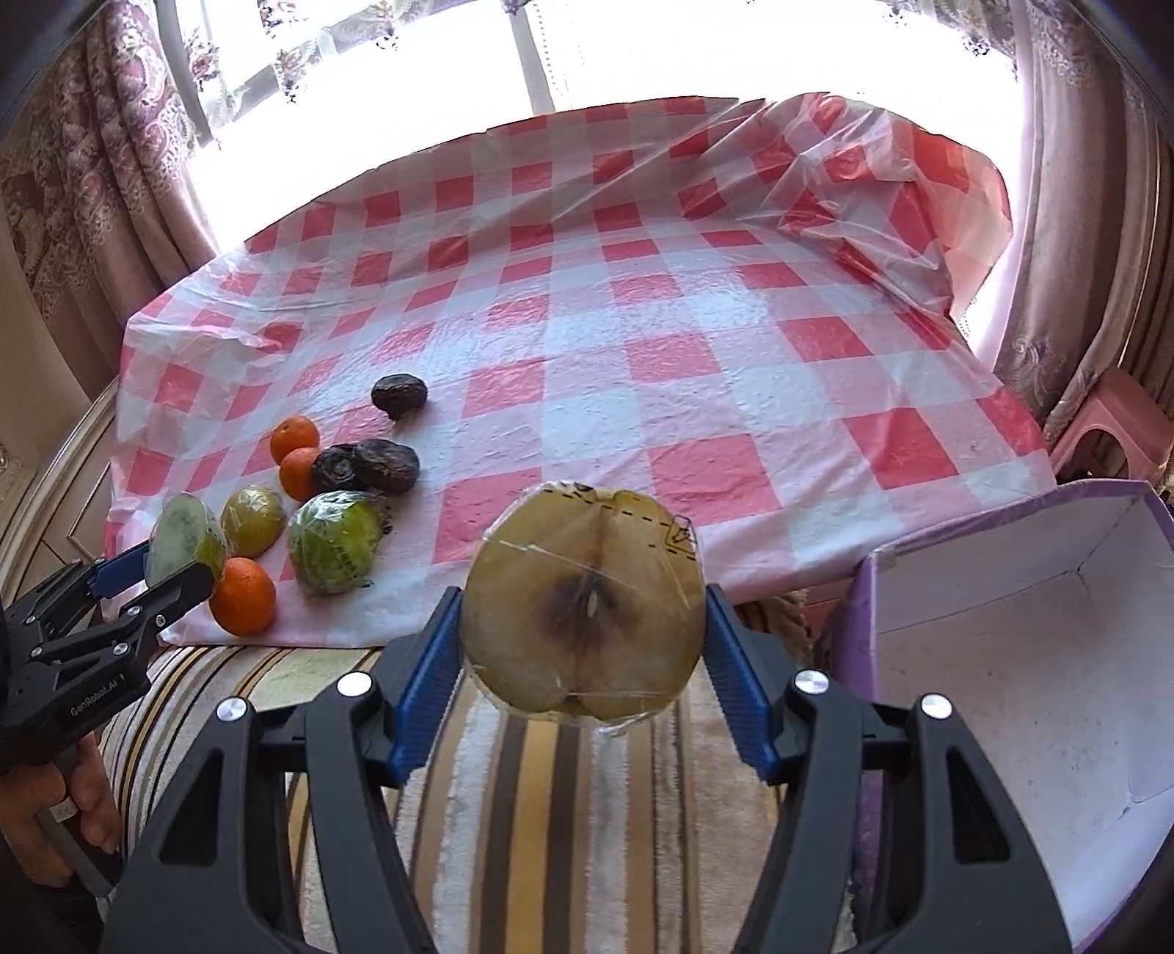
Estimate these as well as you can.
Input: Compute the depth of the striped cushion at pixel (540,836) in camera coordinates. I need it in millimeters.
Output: 108
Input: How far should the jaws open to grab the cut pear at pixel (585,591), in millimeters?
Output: 58
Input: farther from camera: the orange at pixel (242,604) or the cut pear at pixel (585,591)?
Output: orange
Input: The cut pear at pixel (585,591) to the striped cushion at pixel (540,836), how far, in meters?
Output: 0.085
